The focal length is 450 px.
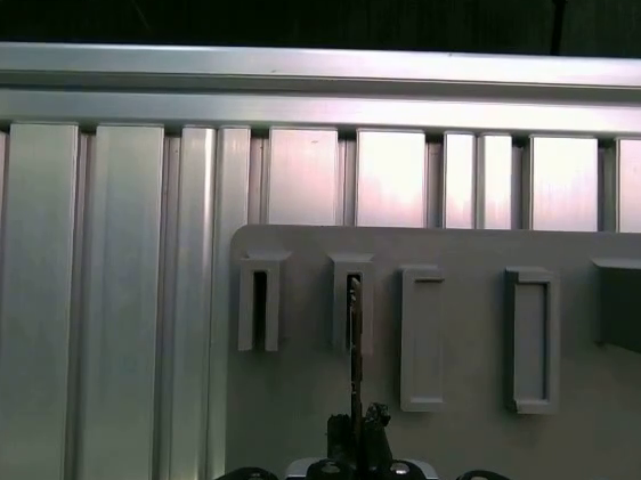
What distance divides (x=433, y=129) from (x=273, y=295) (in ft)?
0.343

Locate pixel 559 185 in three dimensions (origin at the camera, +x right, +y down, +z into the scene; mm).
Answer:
(109, -25, 205)

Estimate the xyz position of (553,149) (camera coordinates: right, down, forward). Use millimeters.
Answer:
(106, -41, 205)

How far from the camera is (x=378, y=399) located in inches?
7.65

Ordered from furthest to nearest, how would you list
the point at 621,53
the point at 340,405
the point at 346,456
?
the point at 621,53 → the point at 340,405 → the point at 346,456

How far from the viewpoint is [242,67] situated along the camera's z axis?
20.3cm

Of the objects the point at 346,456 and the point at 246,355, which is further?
the point at 246,355

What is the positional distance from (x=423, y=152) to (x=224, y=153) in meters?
0.090

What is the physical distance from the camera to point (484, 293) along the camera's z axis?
0.196 meters

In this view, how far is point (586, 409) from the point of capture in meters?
0.197

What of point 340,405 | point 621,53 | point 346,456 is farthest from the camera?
point 621,53

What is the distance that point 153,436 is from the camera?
0.200 m

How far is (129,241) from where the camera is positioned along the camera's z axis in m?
0.202

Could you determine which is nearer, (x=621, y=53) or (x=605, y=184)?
(x=605, y=184)

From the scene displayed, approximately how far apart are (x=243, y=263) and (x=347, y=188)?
0.202 ft

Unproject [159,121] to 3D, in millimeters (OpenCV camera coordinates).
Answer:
(-73, -54, 203)

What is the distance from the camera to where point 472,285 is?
0.643ft

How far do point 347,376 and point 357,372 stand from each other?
36mm

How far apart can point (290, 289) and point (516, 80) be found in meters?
0.139

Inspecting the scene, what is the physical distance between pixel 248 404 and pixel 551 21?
1125 mm

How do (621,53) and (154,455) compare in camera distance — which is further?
(621,53)

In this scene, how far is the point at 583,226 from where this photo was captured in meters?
0.204

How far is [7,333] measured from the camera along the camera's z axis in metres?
0.200
